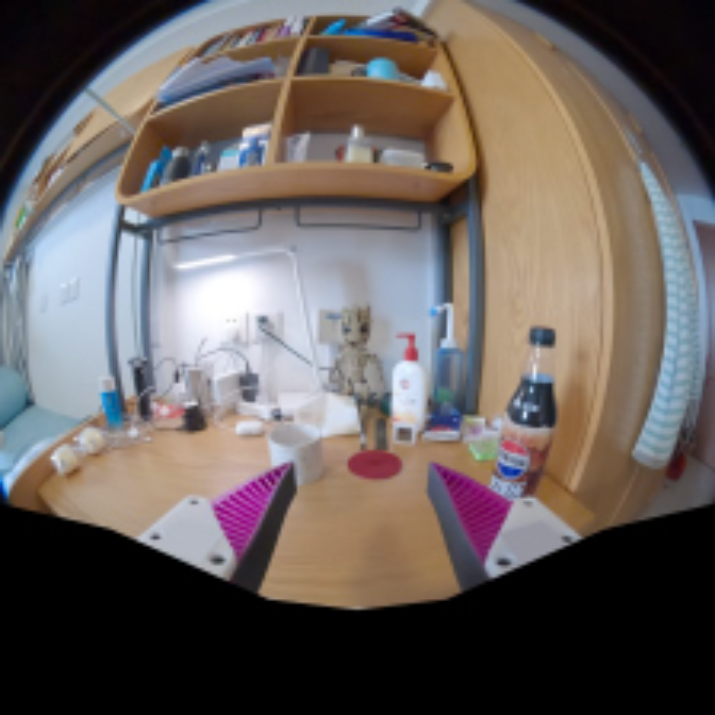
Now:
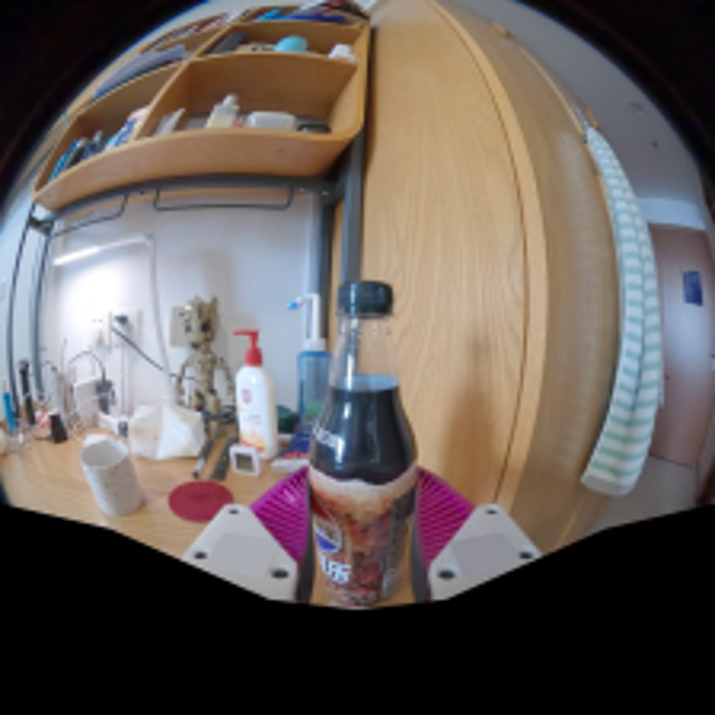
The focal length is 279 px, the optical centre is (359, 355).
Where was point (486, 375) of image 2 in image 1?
[579, 372]
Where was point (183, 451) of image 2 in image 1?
[348, 429]
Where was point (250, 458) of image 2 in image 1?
[410, 431]
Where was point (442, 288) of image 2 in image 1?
[552, 313]
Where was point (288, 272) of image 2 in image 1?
[416, 281]
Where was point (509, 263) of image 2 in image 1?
[593, 304]
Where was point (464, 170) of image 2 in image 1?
[567, 231]
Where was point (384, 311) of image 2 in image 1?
[551, 343]
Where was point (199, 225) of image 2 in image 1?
[333, 238]
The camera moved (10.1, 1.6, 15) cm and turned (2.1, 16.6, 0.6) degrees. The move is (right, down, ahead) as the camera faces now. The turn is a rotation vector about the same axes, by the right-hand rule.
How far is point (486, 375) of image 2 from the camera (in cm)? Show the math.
Match in image 1: (579, 372)
Lens distortion: too large to triangulate
Depth by eye ~ 23.1 cm
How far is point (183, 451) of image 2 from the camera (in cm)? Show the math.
Match in image 1: (348, 429)
Lens distortion: too large to triangulate
Depth by eye ~ 35.4 cm
